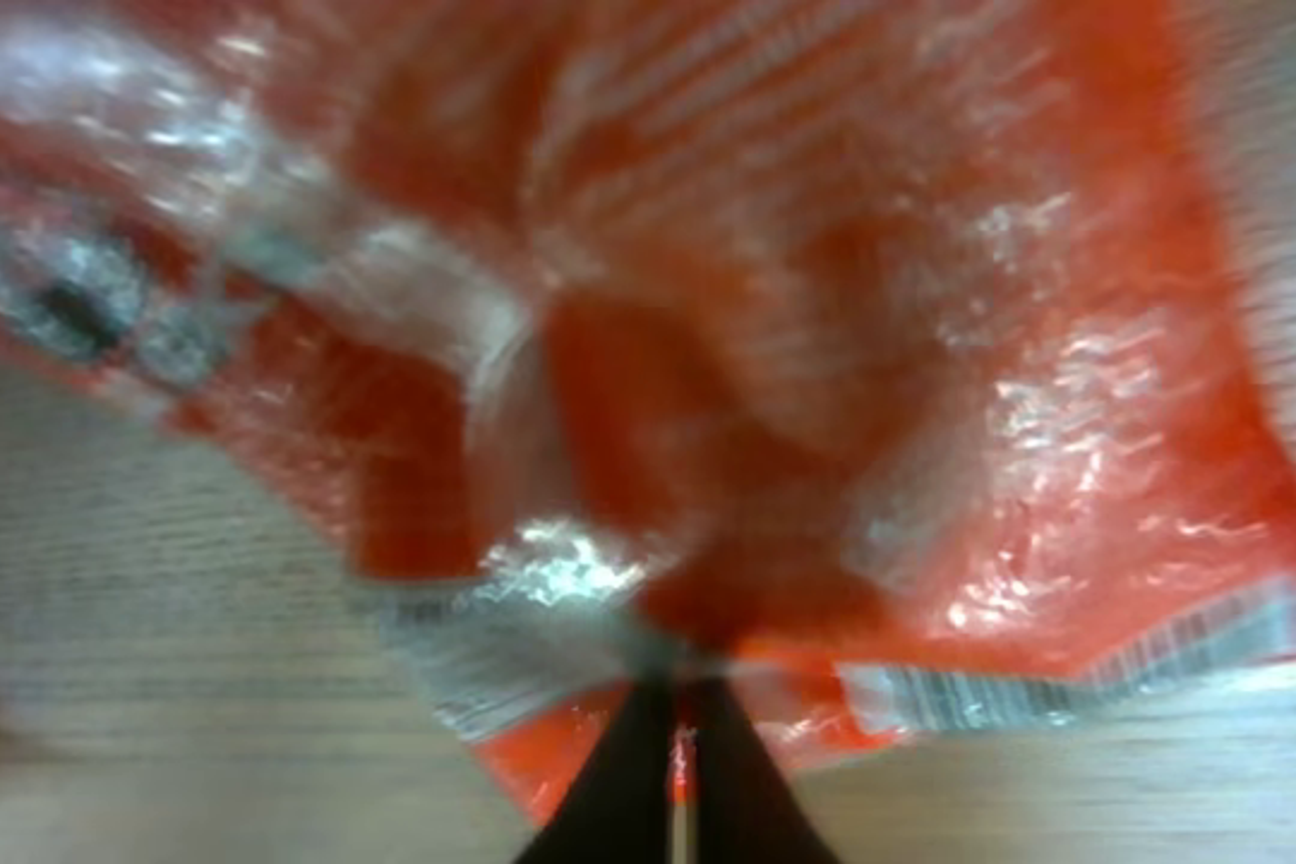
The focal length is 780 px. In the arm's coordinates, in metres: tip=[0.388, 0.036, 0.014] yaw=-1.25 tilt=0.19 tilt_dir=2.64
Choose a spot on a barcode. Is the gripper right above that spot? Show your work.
Barcode: pixel (1244, 627)
Where the gripper would land: (693, 630)
Gap right in the picture ≈ 0.069 m
Gap up in the picture ≈ 0.009 m
Picture right, in the arm's axes = (cos(yaw), sin(yaw)) = (cos(-1.25), sin(-1.25)) = (0.315, -0.949)
Picture up, in the arm's axes = (-sin(yaw), cos(yaw)) = (0.949, 0.315)
Move = gap right × picture right + gap up × picture up = 0.069 × (0.315, -0.949) + 0.009 × (0.949, 0.315) = (0.030, -0.063) m
Goal = tip + move = (0.388, 0.036) + (0.030, -0.063) = (0.418, -0.027) m
Distance to move = √(0.030² + (-0.063)²) = 0.070 m
Lined up (within 0.02 m)? 0.070 ≥ 0.02, so no
